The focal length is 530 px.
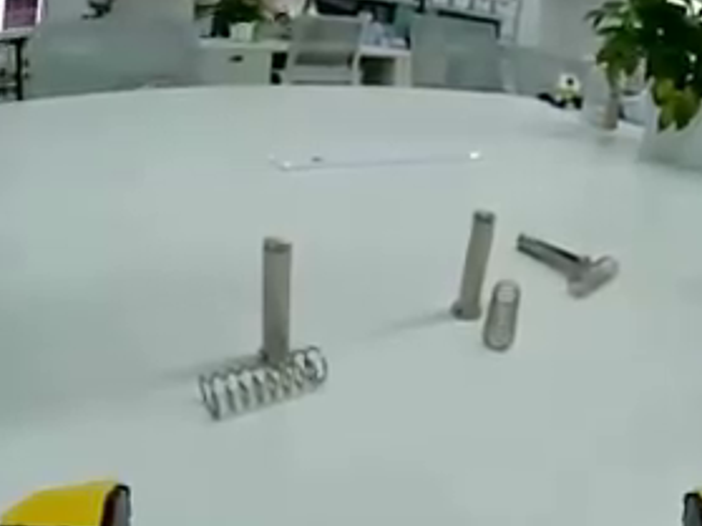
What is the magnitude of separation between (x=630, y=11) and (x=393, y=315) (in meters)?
0.812

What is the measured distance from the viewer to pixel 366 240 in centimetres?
36.6

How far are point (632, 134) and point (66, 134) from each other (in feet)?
3.565

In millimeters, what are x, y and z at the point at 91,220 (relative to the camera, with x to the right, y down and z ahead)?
(-193, -30, 362)

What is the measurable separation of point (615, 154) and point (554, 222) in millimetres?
438

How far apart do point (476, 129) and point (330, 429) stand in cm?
71.1

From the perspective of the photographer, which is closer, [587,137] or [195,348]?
[195,348]

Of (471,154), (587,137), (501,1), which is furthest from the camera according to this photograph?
(501,1)

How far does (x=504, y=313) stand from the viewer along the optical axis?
25.6cm

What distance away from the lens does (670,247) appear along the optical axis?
405 millimetres

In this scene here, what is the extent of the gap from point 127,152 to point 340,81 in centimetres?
272.8

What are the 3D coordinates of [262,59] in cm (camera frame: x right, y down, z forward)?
(-50.8, -111.6, 277.1)

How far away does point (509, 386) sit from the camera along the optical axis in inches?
8.91

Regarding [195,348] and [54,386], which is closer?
[54,386]

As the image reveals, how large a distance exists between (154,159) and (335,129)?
27.1cm

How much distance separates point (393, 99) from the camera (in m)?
1.043

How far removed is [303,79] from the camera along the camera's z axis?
2.971m

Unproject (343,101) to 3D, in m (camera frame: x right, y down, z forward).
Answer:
(-0.018, -0.294, 0.947)

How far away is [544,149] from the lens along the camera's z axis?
2.375 feet

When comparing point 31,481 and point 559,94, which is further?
point 559,94

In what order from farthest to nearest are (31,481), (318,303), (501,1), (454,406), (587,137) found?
(501,1), (587,137), (318,303), (454,406), (31,481)

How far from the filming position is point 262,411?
0.665 feet

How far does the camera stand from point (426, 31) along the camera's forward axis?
83.42 inches
